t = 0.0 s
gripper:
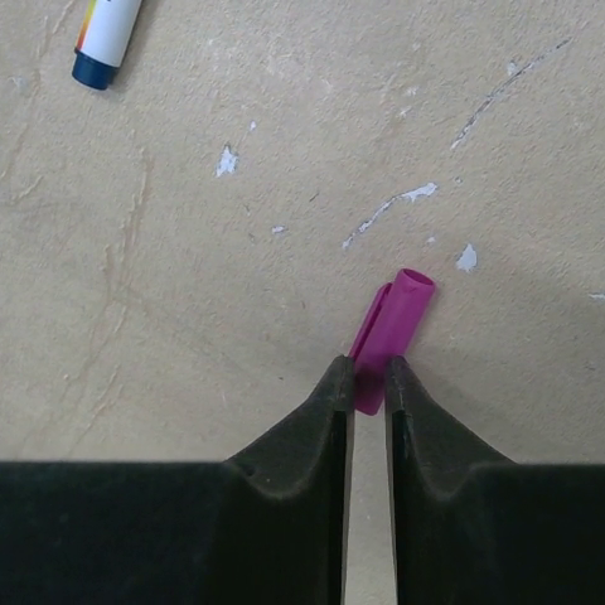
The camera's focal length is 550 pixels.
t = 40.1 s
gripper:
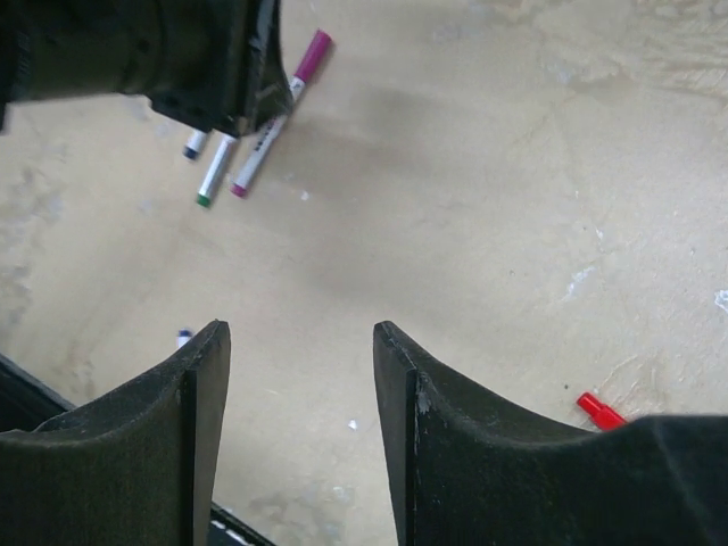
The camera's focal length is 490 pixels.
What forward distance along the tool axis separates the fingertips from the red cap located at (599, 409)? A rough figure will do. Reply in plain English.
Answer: About 3 cm along the axis.
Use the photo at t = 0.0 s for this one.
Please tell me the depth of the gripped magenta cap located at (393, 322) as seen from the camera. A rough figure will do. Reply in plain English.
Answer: Around 15 cm.
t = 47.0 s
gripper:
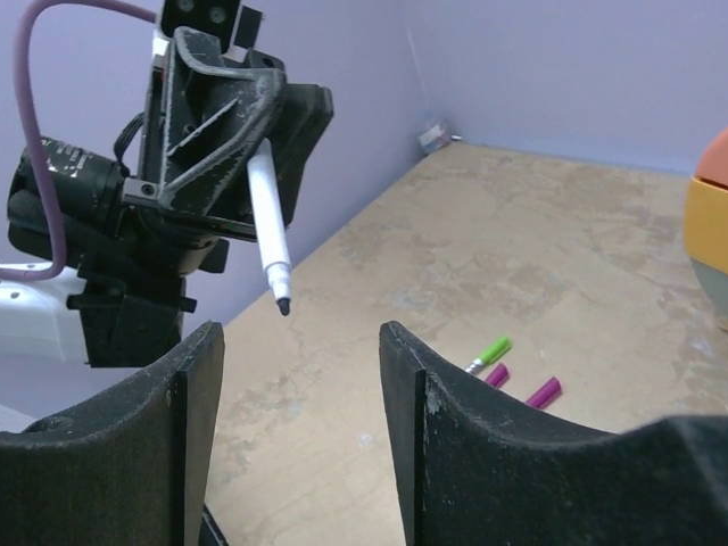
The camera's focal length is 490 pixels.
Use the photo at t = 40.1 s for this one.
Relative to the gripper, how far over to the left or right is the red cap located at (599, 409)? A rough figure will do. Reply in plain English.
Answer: Just about 16 cm to the right.
